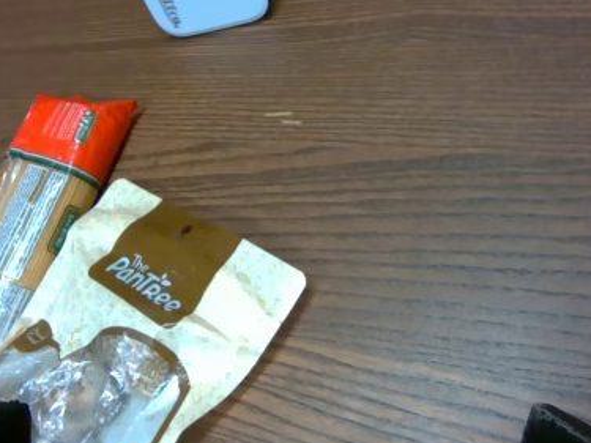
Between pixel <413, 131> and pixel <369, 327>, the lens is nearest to pixel <369, 327>.
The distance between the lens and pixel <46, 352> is 0.276m.
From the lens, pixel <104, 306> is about 0.284m away.
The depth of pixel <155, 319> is 0.272m.
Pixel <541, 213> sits 0.267m from the camera.
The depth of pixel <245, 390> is 0.270m.
